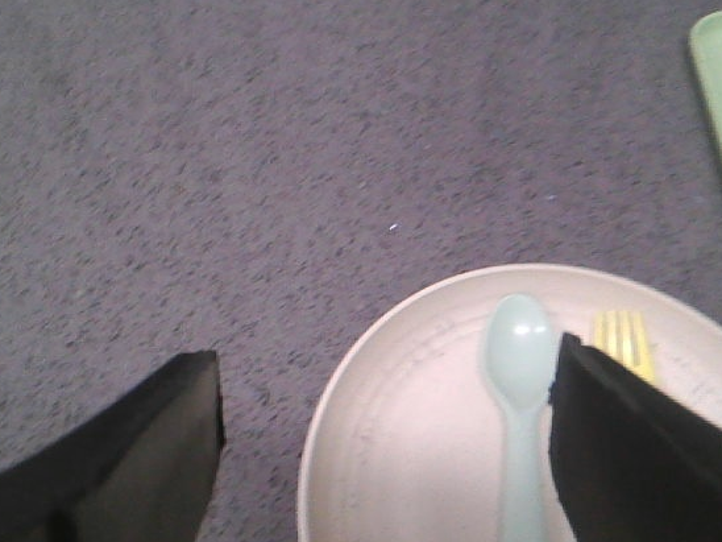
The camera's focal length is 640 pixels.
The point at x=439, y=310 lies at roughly 0.29 meters from the camera.
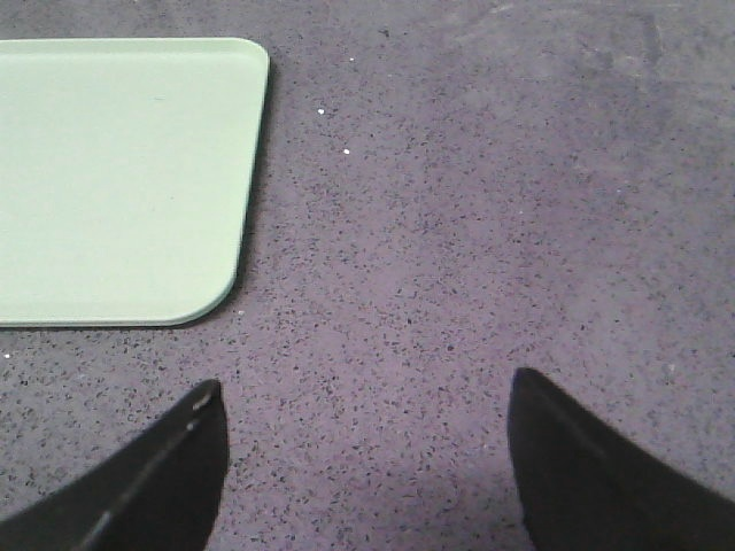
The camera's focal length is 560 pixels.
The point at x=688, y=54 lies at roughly 0.46 meters from the camera.
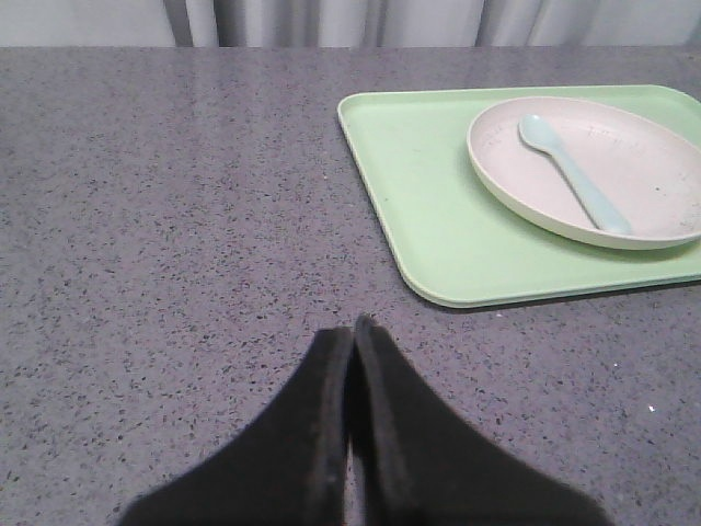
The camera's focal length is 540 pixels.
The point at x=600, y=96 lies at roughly 0.57 meters from the camera.
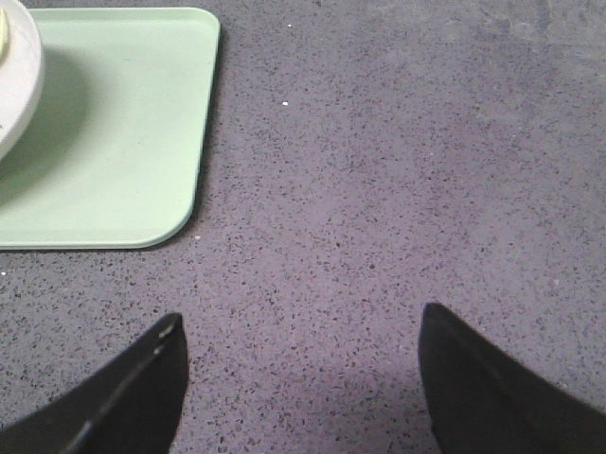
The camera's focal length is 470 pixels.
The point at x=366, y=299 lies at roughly 0.29 meters from the camera.
